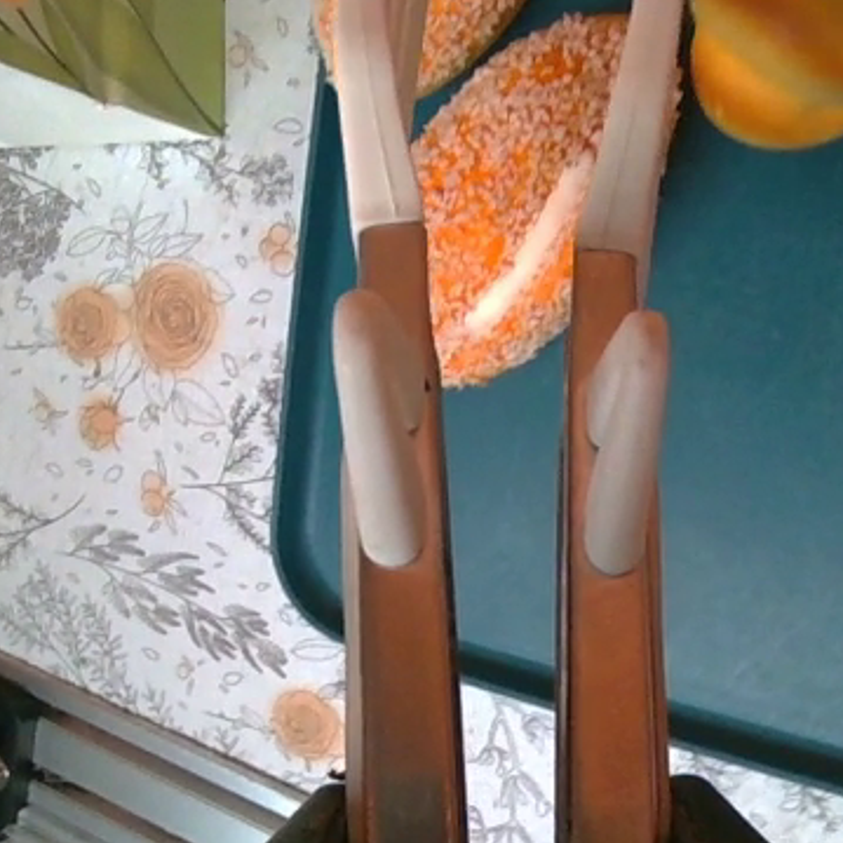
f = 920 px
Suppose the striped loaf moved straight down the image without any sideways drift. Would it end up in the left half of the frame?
no
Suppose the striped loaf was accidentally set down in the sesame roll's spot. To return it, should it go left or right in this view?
right
